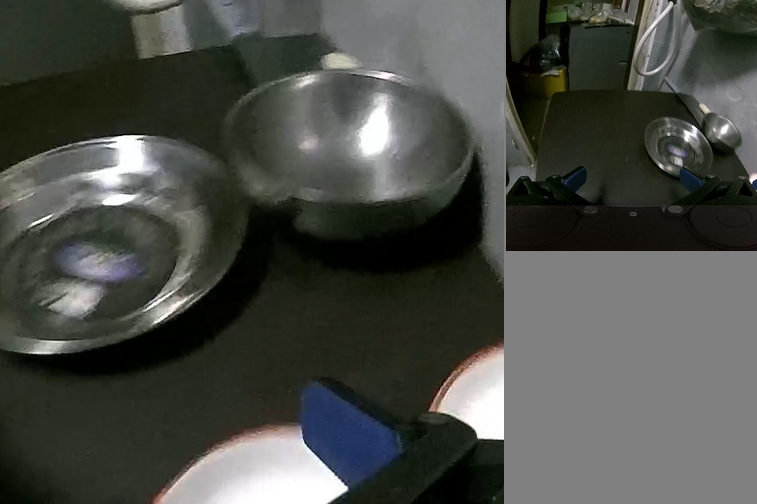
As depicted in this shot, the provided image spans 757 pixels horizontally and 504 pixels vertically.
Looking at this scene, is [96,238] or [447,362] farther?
[96,238]

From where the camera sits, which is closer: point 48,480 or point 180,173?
point 48,480

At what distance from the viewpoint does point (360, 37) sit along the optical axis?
0.43 meters

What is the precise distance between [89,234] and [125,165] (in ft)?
0.16

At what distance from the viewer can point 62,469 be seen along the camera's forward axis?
230mm

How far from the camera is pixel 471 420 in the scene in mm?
200

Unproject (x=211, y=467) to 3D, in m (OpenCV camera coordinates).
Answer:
(-0.011, 0.069, 0.191)

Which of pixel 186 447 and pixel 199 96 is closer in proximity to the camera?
pixel 186 447

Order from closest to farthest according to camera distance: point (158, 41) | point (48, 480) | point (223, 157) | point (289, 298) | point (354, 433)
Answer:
point (354, 433) < point (48, 480) < point (289, 298) < point (223, 157) < point (158, 41)

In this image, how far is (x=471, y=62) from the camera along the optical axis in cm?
29.3

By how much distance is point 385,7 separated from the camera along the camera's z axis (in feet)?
1.23

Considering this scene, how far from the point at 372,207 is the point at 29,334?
6.44 inches

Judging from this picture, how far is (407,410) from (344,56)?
282 millimetres

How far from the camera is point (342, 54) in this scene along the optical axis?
477 mm

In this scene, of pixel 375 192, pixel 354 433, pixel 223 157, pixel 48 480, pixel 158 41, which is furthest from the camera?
pixel 158 41

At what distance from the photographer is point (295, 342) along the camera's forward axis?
0.904 ft

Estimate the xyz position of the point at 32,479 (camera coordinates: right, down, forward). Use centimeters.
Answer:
(-8.5, 9.3, 22.6)

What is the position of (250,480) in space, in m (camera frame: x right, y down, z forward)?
(0.002, 0.073, 0.190)

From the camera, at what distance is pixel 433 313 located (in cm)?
28.5

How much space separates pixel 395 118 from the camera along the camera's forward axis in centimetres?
33.3

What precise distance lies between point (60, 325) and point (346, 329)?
0.14m

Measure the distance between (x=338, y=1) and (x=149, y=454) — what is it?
0.37m

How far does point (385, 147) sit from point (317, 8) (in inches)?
9.28
